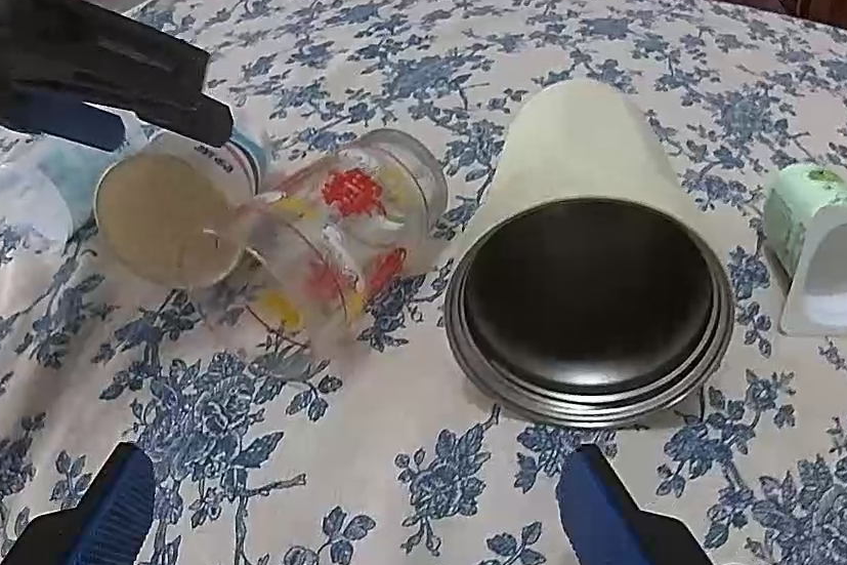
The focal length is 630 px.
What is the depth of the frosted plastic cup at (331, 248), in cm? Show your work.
Physical size ≈ 5.4 cm
Opposite edges: (274, 187), (376, 295)
Size in the image = √((376 - 274)² + (295 - 187)²) = 149 px
Depth = focal length · physical size / size in the image = 630 · 5.4 / 149 = 22.8 cm
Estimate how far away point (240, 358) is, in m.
0.253
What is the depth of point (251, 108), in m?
0.422
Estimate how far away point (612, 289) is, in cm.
21.4
